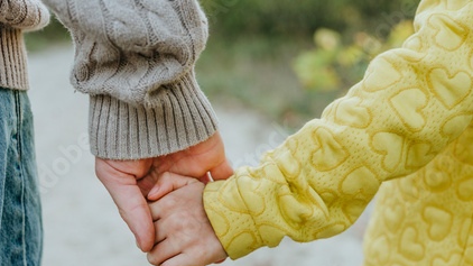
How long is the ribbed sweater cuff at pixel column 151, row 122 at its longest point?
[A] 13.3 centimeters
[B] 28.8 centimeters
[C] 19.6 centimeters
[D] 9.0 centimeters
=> D
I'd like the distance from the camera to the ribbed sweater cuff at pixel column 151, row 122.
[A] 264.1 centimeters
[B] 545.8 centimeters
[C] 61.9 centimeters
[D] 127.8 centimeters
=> C
